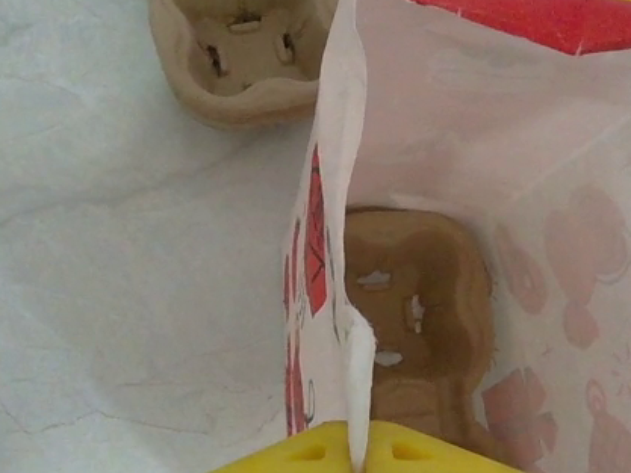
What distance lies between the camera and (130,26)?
376 millimetres

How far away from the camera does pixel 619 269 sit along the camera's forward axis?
212 millimetres

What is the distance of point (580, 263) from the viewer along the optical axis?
0.233m

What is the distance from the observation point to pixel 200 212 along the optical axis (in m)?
0.355

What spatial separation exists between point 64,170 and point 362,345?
31.4 centimetres

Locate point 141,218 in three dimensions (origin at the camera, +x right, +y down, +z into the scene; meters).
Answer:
(-0.100, -0.011, 0.350)

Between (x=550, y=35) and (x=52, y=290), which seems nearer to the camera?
(x=550, y=35)

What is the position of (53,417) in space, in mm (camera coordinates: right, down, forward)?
(-137, 95, 320)

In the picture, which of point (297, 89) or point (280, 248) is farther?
point (280, 248)

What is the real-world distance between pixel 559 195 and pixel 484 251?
0.078m

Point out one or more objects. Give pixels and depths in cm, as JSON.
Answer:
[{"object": "carrier", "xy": [415, 312], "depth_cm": 35.1}]

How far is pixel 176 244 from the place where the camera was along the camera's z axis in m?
0.349

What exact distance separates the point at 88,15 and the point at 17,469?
0.866 ft

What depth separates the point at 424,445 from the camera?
0.263ft

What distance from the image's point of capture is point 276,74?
14.23 inches

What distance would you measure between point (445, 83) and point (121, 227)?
0.219m

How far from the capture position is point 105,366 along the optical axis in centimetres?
32.9
